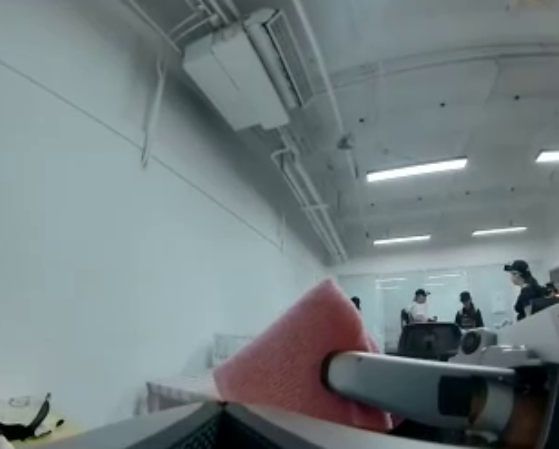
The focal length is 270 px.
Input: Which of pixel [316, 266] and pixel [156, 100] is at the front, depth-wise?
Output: pixel [156, 100]
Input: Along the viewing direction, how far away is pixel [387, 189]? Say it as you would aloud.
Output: five hundred seventeen centimetres
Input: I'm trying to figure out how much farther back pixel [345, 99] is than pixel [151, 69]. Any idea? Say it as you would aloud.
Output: one hundred forty-two centimetres
